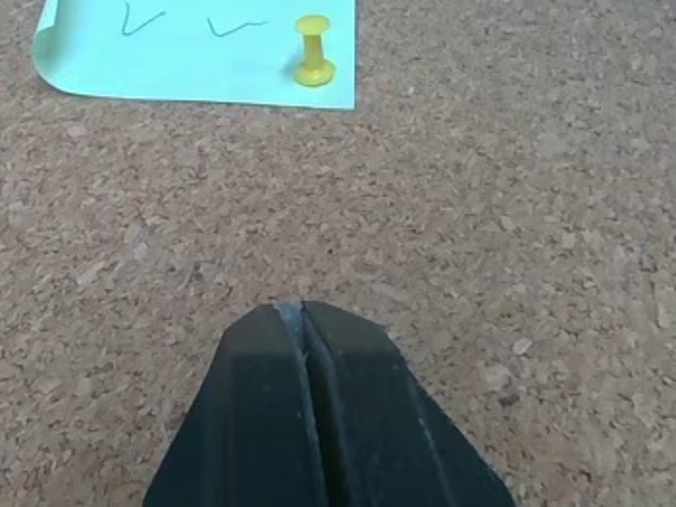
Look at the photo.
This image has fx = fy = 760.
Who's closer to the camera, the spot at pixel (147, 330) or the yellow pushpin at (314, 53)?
The spot at pixel (147, 330) is nearer the lens.
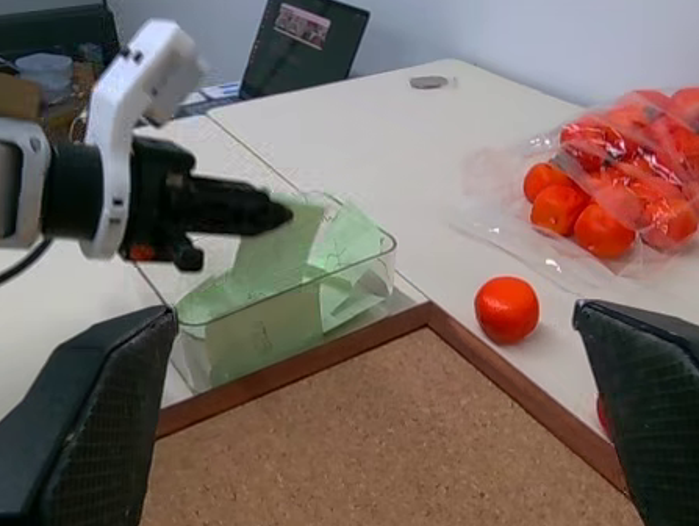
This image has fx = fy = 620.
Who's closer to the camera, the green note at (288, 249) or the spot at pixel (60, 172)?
The spot at pixel (60, 172) is nearer the lens.
